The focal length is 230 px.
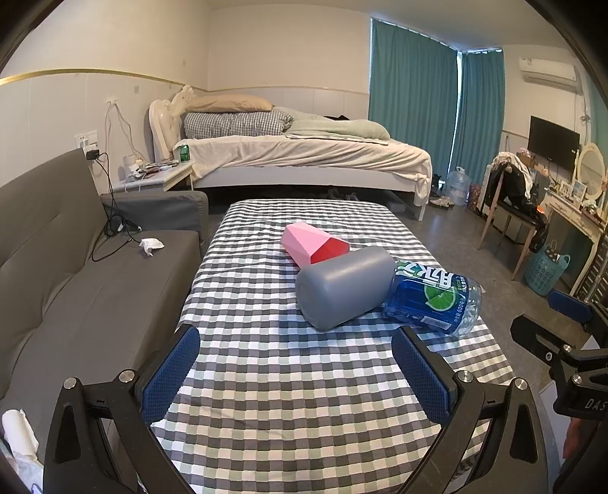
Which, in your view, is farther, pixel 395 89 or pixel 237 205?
pixel 395 89

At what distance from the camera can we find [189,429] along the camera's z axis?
143mm

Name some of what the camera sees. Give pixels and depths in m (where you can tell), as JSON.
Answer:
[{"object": "checked table", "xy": [288, 399], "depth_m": 0.177}, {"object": "bed", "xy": [304, 155], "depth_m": 1.495}, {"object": "grey sofa", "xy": [76, 289]}, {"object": "blue-labelled plastic bottle", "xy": [435, 300], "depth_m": 0.210}, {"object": "grey cup", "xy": [341, 287], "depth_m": 0.217}]

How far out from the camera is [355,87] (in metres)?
2.374

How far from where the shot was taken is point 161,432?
0.134 meters

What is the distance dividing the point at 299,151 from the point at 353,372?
60.45 inches

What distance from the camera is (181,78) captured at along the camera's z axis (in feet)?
5.043

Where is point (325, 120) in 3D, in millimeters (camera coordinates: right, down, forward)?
(303, -1412, 2052)

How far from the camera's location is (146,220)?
850 mm

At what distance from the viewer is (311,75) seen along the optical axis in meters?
2.275

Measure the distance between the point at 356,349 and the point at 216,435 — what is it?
0.158 meters

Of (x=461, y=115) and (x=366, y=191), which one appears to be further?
(x=461, y=115)

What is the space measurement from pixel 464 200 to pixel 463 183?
0.712ft

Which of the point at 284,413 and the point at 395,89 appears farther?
the point at 395,89

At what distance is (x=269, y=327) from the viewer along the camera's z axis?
246 millimetres

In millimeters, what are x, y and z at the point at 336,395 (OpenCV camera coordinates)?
(37, 120, 181)

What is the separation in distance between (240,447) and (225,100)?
1.993 meters

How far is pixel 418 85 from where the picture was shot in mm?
2295
